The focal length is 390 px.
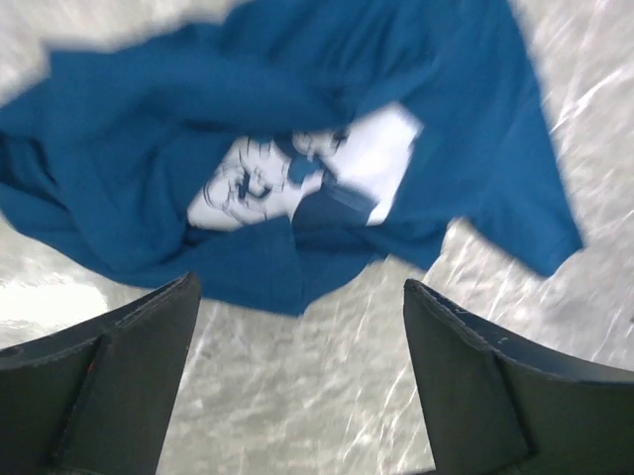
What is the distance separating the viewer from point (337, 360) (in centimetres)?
35.6

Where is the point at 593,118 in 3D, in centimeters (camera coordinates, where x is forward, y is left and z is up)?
(46.3, -33.6, 14.7)

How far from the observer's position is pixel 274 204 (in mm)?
287

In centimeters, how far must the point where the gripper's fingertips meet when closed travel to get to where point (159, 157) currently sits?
15.2

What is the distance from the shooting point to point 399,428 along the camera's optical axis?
0.397 metres

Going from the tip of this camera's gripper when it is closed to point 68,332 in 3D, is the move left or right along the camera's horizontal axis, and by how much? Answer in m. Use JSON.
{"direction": "left", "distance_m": 0.052}

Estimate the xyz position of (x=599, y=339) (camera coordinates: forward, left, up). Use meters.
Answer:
(0.523, -0.388, -0.136)

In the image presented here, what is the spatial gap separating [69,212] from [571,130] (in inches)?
20.08

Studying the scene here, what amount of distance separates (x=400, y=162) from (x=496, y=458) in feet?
0.921

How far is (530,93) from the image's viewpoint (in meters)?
0.409

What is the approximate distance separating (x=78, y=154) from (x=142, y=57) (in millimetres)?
79

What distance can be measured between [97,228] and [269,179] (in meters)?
0.117

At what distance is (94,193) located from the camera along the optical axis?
0.785ft

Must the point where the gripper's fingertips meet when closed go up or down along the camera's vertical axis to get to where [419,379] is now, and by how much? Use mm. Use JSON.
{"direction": "down", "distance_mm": 28}

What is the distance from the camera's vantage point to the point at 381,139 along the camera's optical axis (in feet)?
1.094

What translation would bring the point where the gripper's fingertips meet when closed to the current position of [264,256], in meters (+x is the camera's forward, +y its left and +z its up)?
(0.137, 0.032, 0.005)

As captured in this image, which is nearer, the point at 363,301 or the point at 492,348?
the point at 492,348

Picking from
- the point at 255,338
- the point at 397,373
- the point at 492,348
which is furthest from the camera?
the point at 397,373

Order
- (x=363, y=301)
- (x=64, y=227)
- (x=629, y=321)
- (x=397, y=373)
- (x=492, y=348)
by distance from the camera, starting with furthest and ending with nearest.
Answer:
(x=629, y=321) → (x=397, y=373) → (x=363, y=301) → (x=64, y=227) → (x=492, y=348)

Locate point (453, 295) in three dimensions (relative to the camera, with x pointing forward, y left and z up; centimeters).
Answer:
(40.4, -14.4, -5.8)

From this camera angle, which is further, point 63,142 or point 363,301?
point 363,301

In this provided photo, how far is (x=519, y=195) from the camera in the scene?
40.8 centimetres

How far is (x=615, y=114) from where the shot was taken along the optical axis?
18.85 inches

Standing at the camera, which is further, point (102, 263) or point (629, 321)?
point (629, 321)

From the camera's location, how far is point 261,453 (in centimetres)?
33.7

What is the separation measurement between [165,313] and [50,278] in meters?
0.194

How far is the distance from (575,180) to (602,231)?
0.091 m
